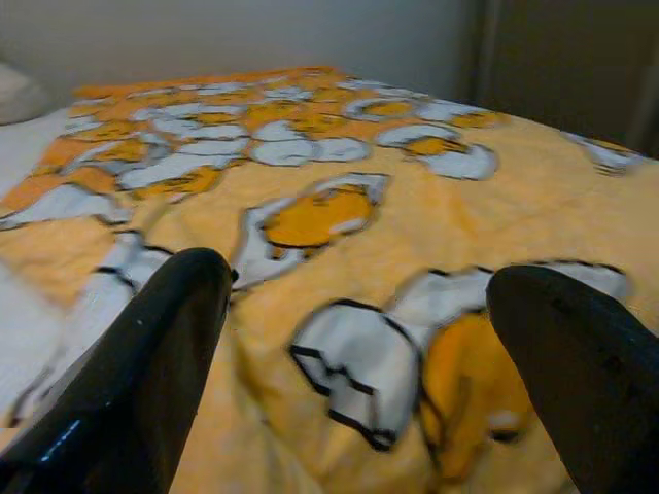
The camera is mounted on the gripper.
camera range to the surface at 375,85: 105.7 cm
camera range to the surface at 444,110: 81.4 cm
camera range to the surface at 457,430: 31.7 cm
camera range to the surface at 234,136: 76.6 cm
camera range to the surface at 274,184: 55.2 cm
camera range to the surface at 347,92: 101.0 cm
